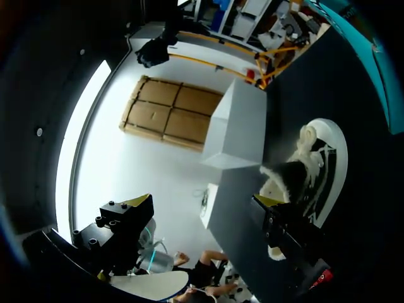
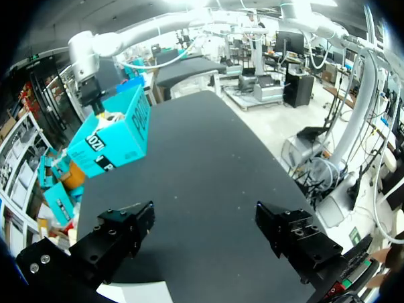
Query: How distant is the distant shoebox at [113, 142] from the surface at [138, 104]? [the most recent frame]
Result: Close to 0.7 feet.
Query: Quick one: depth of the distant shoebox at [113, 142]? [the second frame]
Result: The distant shoebox at [113, 142] sits about 1.2 feet away.
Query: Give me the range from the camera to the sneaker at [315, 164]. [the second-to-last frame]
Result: 0.4 feet from the camera.
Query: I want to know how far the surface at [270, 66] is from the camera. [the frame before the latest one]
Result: Its depth is about 5.3 feet.
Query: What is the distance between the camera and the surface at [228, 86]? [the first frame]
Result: About 5.7 feet.
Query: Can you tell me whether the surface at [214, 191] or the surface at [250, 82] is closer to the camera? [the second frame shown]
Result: That's the surface at [214, 191].
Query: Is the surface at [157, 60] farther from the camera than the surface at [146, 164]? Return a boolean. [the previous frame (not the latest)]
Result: false
